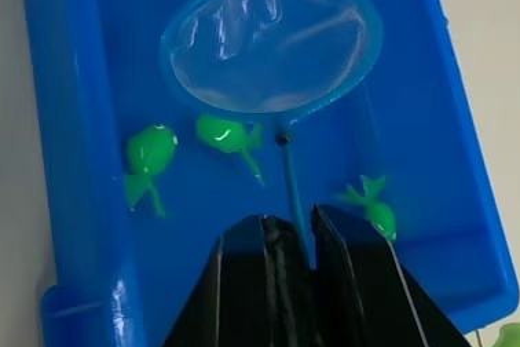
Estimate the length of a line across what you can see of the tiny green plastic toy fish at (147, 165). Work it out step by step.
Physical size ≈ 3.2 cm
Edges: (142, 199), (155, 126)
Size in pixels = √((155 - 142)² + (199 - 126)²) = 74 px
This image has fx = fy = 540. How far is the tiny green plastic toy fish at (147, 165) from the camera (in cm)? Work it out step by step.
Depth = focal length × physical size / size in pixels = 540 × 3.2 / 74 = 23.4 cm
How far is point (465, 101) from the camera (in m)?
0.26
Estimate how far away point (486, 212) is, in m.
0.25
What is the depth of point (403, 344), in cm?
6.1
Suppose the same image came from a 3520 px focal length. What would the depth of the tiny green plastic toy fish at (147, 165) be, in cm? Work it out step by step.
Depth = focal length × physical size / size in pixels = 3520 × 3.2 / 74 = 152.2 cm
